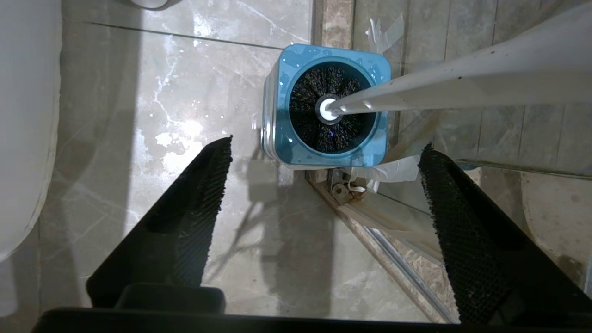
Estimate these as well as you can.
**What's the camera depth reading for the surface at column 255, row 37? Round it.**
That's 41 cm.

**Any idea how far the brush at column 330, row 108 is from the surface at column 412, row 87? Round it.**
Best guess: 13 cm.

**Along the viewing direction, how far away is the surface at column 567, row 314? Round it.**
About 6 cm from the camera.

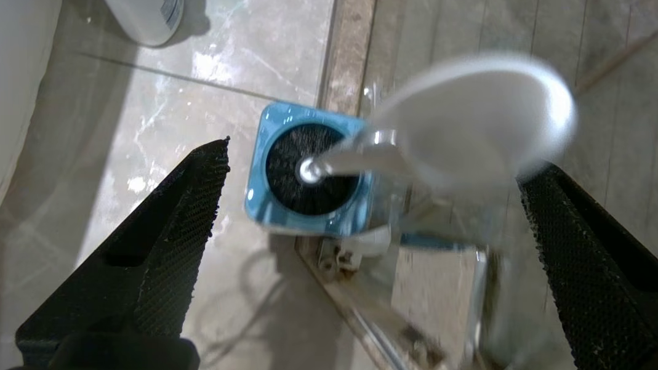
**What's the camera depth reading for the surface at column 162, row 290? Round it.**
That's 8 cm.

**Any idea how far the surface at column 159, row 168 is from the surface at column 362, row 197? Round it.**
Best guess: 26 cm.

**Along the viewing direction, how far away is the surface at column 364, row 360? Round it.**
About 52 cm from the camera.

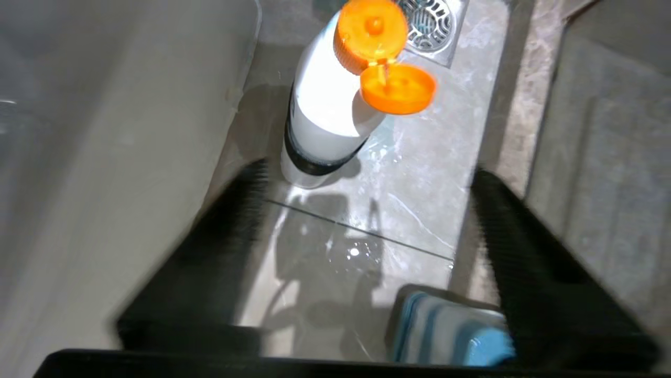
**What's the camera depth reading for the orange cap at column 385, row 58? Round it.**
That's 15 cm.

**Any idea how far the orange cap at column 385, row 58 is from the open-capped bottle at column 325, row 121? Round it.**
Best guess: 5 cm.

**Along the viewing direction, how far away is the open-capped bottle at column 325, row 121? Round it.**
About 19 cm from the camera.

